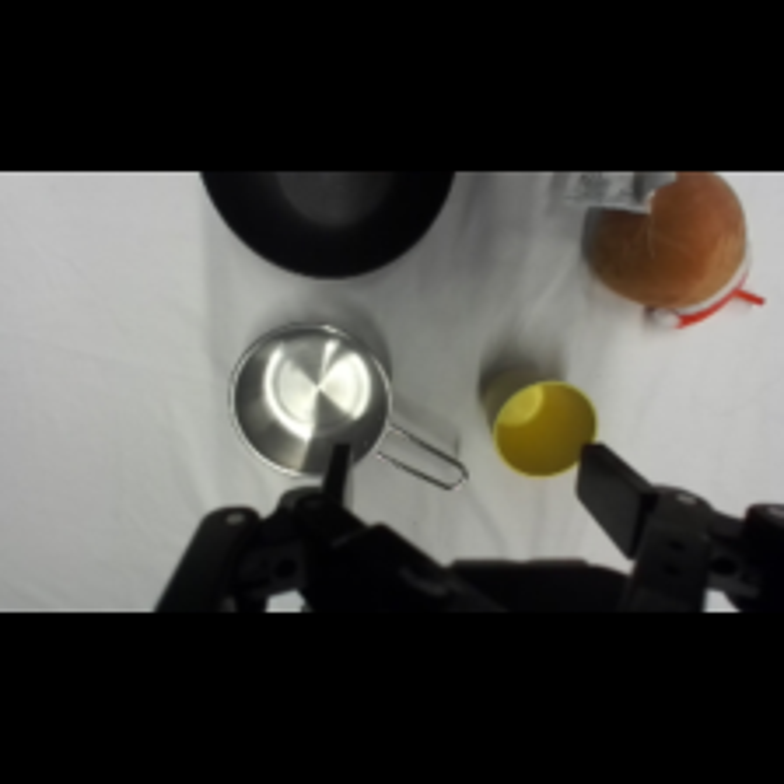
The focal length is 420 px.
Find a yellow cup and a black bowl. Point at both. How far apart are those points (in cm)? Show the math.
Yellow cup: pixel (544, 432), depth ≈ 37.6 cm
Black bowl: pixel (313, 225), depth ≈ 34.9 cm
Difference across the image ≈ 26.5 cm
Depth difference = 37.6 - 34.9 = 2.7 cm
Distance = sqrt(difference across the image^2 + depth difference^2) = sqrt(26.5^2 + 2.7^2) = 26.6 cm
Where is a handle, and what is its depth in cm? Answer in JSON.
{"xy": [393, 428], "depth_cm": 39.7}
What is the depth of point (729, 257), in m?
0.297
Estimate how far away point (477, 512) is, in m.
0.435
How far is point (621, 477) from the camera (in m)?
0.123
